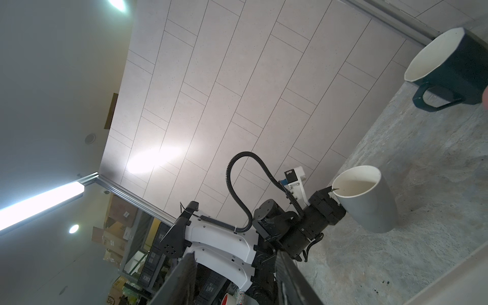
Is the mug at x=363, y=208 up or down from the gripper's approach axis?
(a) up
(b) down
b
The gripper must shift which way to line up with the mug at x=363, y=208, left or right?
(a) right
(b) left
a
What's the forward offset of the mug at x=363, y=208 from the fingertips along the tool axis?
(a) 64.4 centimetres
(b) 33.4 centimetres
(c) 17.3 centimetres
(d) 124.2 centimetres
c
